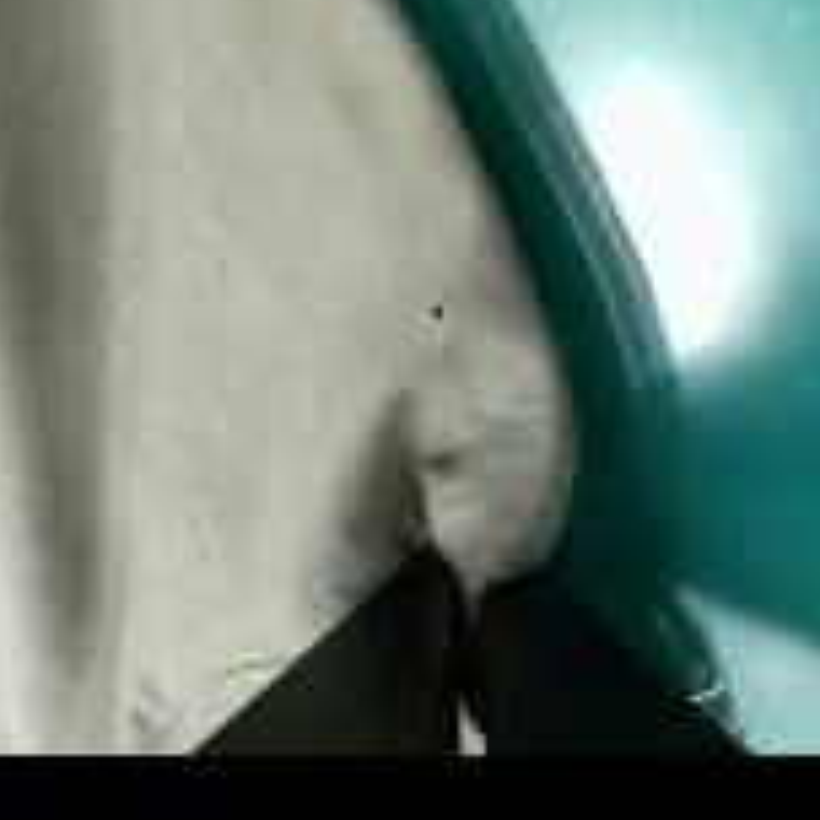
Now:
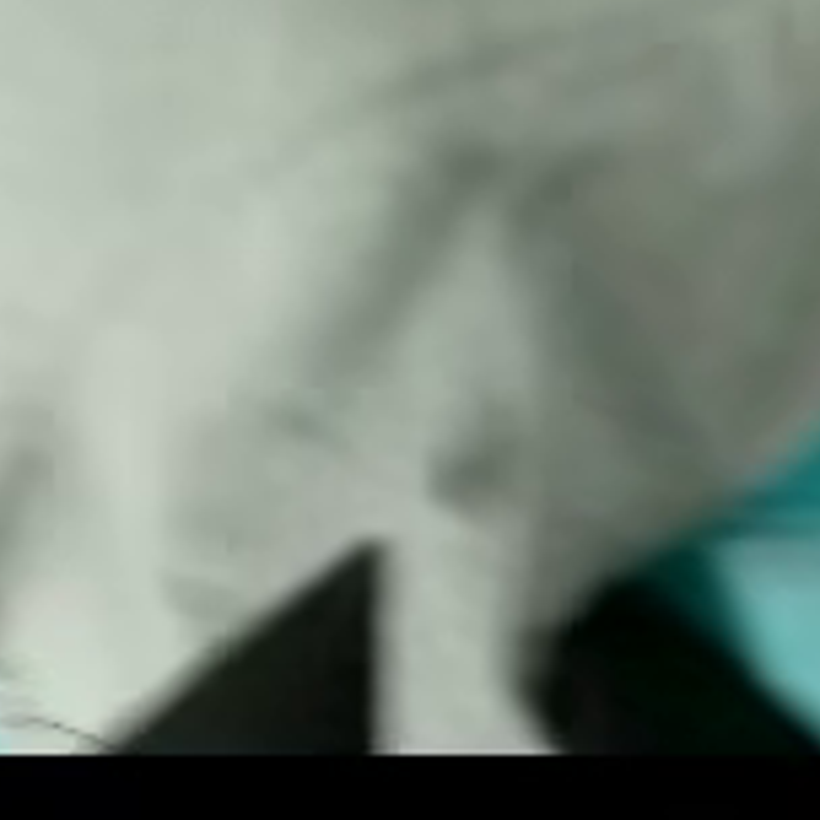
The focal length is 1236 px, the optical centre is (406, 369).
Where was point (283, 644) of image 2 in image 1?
on the gripper
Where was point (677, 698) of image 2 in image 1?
on the gripper
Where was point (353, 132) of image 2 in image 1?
out of view
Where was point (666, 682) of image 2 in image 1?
on the gripper
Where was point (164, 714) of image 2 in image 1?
on the gripper
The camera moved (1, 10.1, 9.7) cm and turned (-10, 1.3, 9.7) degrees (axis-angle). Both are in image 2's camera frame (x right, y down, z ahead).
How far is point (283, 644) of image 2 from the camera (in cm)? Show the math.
Match in image 1: it moves with the camera, so can't triangulate
Estimated depth ≈ 15.1 cm
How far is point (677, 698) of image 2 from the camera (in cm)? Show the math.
Match in image 1: it moves with the camera, so can't triangulate
Estimated depth ≈ 13.7 cm
